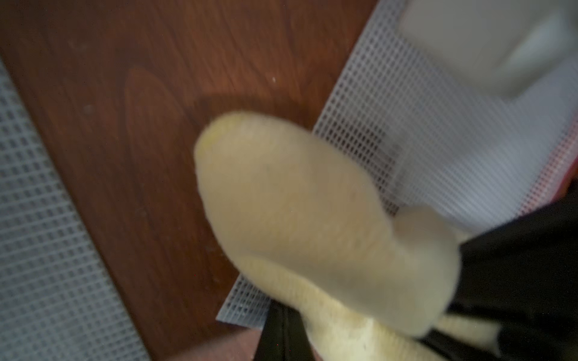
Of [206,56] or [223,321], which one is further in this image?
[223,321]

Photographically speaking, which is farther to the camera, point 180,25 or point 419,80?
point 419,80

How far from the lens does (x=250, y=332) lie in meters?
0.096

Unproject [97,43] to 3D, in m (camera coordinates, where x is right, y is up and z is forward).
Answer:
(-0.056, 0.039, 0.060)

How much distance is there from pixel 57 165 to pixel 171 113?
3.7cm

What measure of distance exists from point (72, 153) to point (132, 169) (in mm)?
17

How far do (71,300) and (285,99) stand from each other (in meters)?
0.102

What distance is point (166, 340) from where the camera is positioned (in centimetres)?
8.5

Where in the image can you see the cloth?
[312,219]

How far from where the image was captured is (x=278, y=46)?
74 millimetres

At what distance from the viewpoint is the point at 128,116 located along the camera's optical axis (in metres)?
0.066

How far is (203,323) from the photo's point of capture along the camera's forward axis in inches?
3.47

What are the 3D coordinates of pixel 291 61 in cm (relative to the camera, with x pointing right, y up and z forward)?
(0.2, 4.3, 7.7)

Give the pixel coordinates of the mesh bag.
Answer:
(375, 125)

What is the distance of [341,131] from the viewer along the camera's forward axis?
0.283 feet

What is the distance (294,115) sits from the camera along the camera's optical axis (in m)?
0.081

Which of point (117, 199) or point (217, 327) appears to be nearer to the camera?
point (117, 199)

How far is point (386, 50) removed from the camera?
0.083 meters
